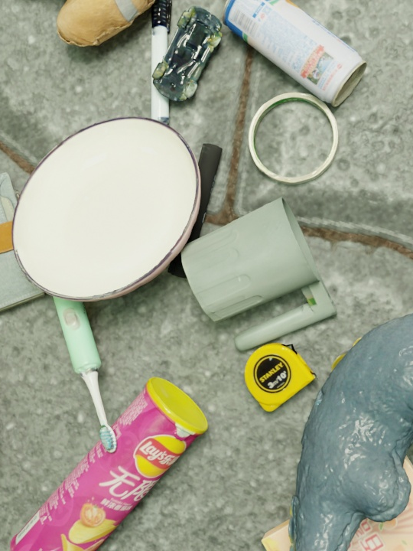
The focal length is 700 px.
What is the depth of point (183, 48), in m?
0.655
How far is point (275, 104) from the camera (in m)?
0.660
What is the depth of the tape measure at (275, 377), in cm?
65.9
